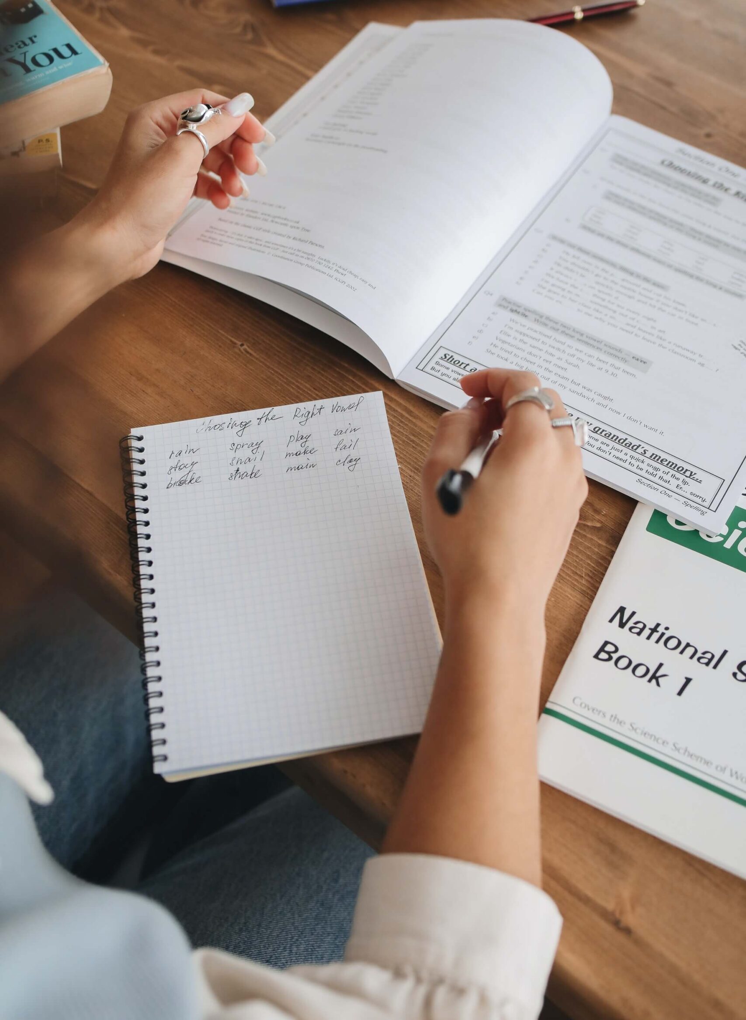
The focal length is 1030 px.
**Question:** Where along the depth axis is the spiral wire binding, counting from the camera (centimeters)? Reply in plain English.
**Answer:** Somewhere near 53.9cm.

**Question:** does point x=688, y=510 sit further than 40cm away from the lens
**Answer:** yes

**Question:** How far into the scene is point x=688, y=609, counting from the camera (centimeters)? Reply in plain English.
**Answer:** Point x=688, y=609 sits about 54.2cm away.

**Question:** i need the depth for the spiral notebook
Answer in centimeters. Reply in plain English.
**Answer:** The depth is 53.6cm.

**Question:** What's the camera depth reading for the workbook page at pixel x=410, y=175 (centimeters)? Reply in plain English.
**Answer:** 67.6cm.

